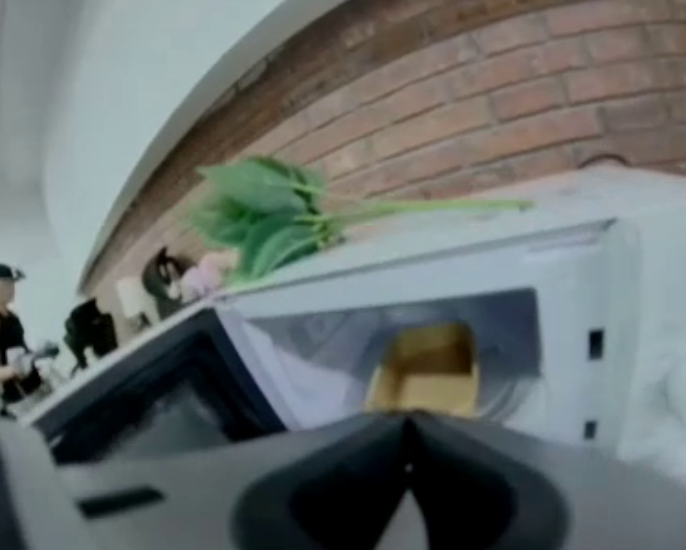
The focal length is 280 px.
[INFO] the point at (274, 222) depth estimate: 26cm
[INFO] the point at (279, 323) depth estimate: 35cm
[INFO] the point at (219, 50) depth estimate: 46cm
